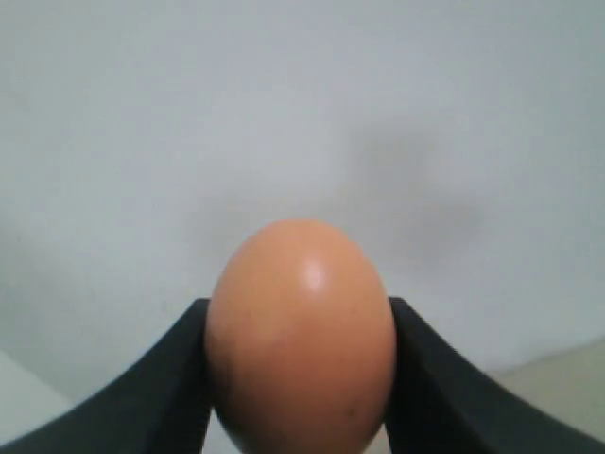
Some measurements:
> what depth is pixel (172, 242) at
52.0 cm
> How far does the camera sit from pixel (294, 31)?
35.7 cm
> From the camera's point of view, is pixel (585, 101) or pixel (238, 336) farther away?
pixel (585, 101)
